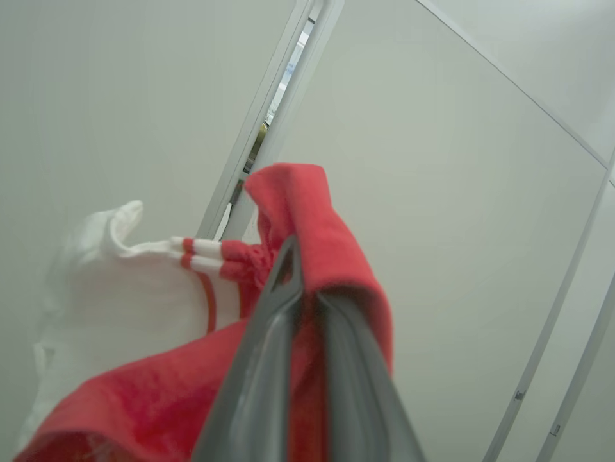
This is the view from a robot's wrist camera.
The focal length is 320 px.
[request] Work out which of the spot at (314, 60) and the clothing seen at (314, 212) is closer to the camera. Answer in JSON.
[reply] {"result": "clothing seen at (314, 212)"}
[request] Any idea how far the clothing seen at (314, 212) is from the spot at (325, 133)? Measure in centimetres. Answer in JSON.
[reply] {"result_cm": 55.2}
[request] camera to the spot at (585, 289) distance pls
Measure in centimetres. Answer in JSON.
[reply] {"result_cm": 99.9}
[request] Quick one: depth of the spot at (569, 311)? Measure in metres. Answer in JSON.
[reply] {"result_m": 1.017}
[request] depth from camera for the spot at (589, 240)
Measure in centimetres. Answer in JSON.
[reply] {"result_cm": 100.2}
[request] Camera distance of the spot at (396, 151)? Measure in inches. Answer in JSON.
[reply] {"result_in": 26.6}
